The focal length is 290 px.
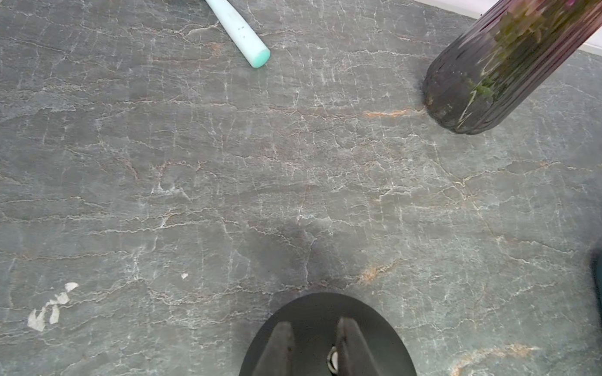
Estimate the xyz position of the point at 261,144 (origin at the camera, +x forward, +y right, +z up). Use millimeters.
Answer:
(306, -40, 43)

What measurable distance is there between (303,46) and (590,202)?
40.0 cm

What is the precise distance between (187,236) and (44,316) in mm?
115

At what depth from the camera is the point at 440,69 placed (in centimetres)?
32.4

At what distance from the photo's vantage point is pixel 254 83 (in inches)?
12.81

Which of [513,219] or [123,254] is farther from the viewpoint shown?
[513,219]

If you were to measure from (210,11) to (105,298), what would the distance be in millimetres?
302

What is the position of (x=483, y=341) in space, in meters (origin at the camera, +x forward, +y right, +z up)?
(0.285, 0.178, -0.139)

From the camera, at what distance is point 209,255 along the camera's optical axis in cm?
26.9

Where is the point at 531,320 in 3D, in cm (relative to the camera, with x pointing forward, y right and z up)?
(29.8, 23.7, -12.7)

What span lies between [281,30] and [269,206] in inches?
8.19

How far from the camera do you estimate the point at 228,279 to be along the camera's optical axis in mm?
266

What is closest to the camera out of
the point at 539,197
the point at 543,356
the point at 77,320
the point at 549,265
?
the point at 77,320

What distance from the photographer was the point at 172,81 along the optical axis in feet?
1.02

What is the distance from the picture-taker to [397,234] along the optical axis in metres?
0.30

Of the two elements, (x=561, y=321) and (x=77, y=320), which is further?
(x=561, y=321)

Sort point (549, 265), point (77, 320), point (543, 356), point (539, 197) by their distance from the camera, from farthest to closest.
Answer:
point (539, 197)
point (549, 265)
point (543, 356)
point (77, 320)

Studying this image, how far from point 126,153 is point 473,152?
38.0cm

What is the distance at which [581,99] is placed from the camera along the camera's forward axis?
0.40 metres

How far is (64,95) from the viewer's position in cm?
28.9

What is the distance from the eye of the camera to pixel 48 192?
0.26 meters

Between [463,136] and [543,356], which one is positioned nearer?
[543,356]

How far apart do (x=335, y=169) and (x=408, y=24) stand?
23.8cm
